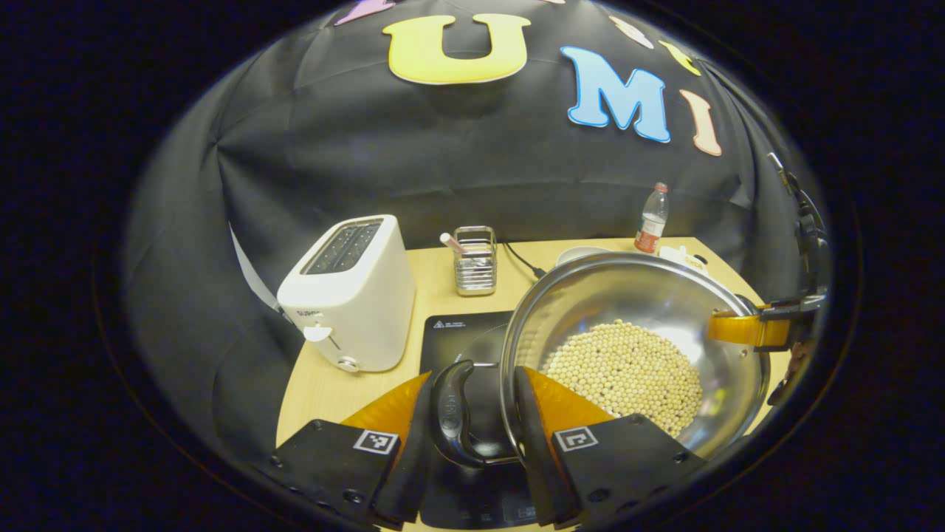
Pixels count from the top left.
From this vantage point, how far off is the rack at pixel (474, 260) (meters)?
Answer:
0.442 meters.
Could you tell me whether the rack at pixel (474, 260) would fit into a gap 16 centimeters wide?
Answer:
Yes.
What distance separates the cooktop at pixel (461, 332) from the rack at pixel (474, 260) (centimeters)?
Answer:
17.5 centimeters.
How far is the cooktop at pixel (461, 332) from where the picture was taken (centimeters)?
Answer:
31.4 centimeters.
